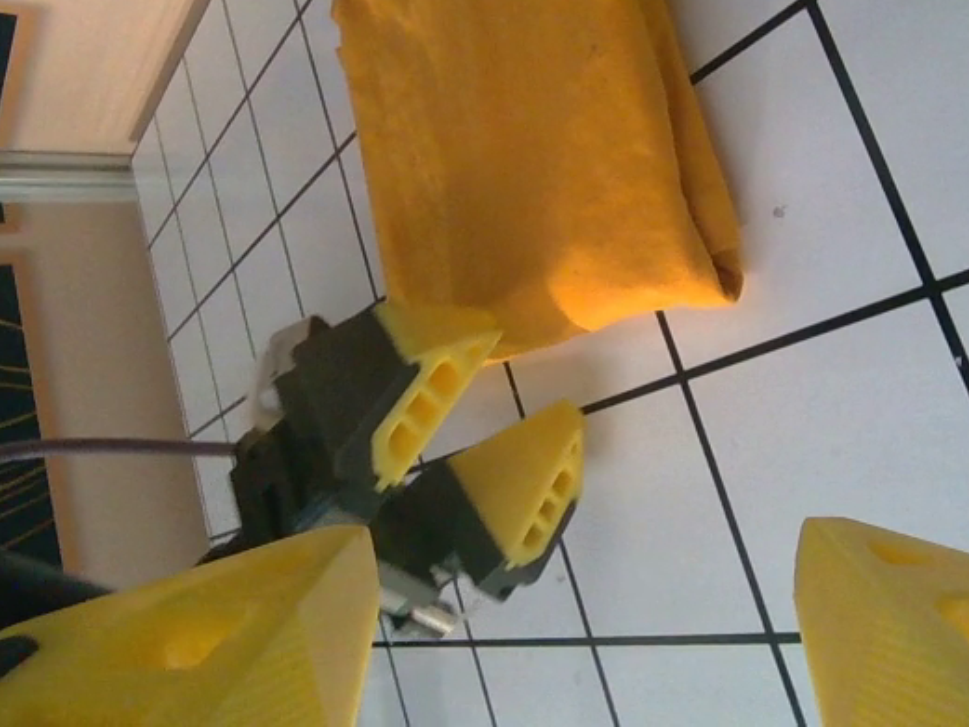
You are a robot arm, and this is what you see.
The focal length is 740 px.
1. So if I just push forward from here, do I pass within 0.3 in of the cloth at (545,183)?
no
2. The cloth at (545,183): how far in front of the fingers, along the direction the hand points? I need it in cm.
19.9
